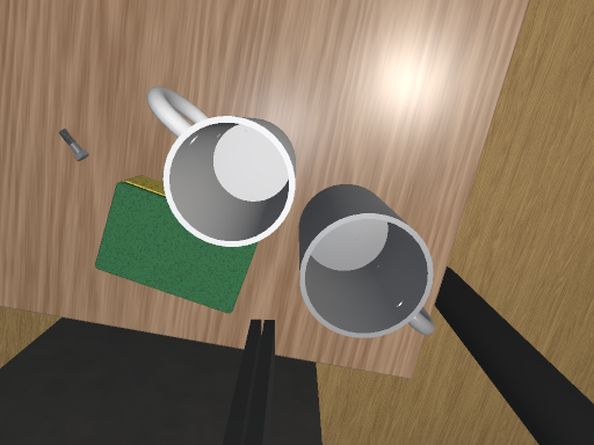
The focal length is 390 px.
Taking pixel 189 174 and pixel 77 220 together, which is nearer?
pixel 189 174

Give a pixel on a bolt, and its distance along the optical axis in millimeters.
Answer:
(73,145), 289 millimeters

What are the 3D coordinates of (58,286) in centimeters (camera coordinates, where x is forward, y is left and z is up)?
(32.5, 19.8, -5.4)

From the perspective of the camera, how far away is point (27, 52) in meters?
0.280

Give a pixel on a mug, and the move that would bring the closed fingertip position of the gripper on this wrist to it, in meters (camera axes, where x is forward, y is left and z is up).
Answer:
(224, 172), offset (0.154, 0.043, 0.082)

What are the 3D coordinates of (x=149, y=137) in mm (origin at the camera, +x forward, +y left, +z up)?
(295, 112, 64)

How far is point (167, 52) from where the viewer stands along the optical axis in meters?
0.280

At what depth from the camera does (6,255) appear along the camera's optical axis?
1.044 ft

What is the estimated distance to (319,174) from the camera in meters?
0.302

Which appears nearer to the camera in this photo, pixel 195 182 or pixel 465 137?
pixel 195 182

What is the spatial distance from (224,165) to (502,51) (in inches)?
8.57

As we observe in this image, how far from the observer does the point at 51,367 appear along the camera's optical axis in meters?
0.743

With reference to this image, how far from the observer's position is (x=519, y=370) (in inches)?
23.00

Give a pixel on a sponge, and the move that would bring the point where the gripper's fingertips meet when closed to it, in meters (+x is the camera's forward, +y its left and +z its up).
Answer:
[168,249], offset (0.132, 0.078, 0.025)

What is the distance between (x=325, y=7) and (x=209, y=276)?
20.6cm

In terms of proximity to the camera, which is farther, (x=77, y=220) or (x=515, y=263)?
(x=515, y=263)

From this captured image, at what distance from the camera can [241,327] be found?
1.096ft

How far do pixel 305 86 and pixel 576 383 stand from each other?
1.211 m

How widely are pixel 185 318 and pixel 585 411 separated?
1.647ft

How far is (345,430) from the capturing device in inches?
43.48
